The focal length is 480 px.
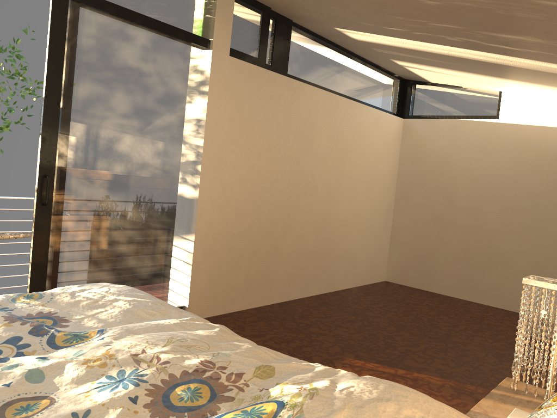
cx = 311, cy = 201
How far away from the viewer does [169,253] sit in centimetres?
338

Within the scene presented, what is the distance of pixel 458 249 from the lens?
533cm

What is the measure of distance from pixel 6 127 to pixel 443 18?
16.6 feet

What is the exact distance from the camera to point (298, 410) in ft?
3.12

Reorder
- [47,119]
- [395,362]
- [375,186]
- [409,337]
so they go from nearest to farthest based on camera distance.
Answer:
1. [47,119]
2. [395,362]
3. [409,337]
4. [375,186]

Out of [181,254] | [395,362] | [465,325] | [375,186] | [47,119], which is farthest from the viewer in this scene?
[375,186]

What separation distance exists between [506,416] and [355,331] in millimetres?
2004

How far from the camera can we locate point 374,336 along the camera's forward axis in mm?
3653

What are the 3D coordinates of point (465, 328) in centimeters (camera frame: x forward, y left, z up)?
(413, -132, -109)

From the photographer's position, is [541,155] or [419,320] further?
[541,155]

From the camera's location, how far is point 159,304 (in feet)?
5.95

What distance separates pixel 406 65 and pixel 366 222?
1.73m

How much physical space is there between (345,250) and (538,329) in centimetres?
344

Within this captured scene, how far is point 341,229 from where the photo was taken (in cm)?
500

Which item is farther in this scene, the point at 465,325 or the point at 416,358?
the point at 465,325

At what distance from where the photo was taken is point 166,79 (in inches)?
126

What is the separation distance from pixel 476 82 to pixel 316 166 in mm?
1952

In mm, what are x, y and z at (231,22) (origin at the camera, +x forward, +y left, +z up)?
(3549, 590, 1326)

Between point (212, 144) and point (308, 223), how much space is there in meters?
1.38

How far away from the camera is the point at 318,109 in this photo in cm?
447

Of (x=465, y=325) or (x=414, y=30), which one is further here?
(x=465, y=325)

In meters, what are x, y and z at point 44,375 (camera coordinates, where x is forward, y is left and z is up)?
(1.16, 0.65, -0.42)

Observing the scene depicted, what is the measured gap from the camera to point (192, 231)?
351 cm
